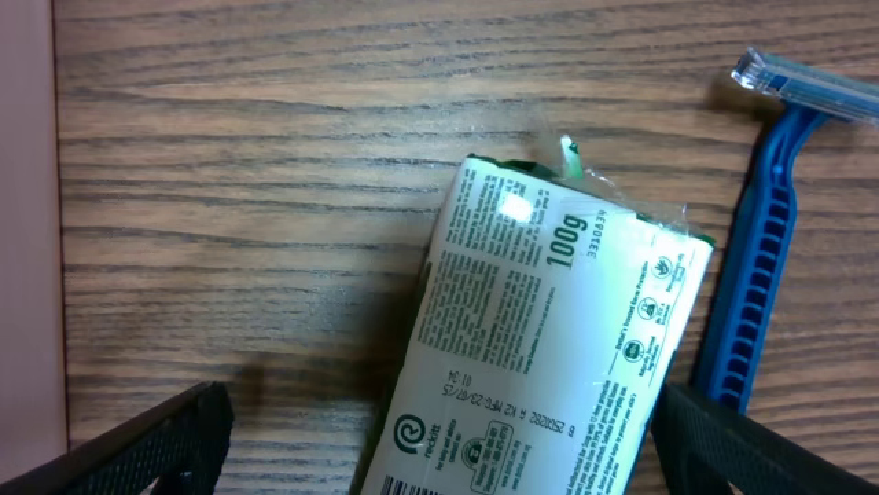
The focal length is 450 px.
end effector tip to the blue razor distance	11.4 cm.
